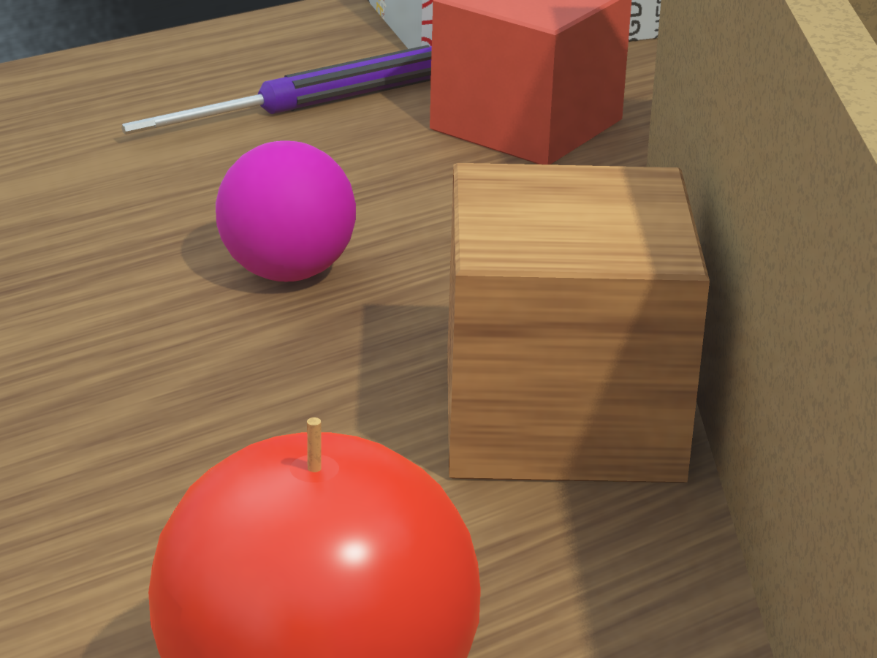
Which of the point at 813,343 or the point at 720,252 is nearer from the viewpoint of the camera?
the point at 813,343

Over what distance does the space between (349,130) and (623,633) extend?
0.253 meters

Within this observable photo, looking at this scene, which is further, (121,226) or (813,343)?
(121,226)

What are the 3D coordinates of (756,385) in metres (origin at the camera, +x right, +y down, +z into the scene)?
(0.068, 0.012, 0.410)

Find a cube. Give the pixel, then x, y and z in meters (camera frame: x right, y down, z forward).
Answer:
(573, 323), at (0.030, -0.001, 0.424)

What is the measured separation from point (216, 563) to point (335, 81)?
1.009 feet

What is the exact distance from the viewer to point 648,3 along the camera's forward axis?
2.206ft

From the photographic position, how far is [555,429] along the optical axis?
438 mm

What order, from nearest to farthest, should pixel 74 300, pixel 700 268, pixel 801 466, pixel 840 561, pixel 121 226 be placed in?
pixel 840 561, pixel 801 466, pixel 700 268, pixel 74 300, pixel 121 226

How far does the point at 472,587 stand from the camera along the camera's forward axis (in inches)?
13.94

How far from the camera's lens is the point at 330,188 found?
506mm

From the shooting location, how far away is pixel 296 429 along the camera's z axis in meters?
0.462

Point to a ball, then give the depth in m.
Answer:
[286, 210], 0.500 m

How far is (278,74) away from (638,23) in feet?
0.423

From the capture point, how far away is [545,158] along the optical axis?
0.588 meters

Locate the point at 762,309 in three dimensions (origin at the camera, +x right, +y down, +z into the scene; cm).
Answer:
(6.8, -0.4, 40.3)

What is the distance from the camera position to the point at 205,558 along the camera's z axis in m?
0.340

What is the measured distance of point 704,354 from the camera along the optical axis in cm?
46.6

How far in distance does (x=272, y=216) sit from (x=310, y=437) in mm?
165
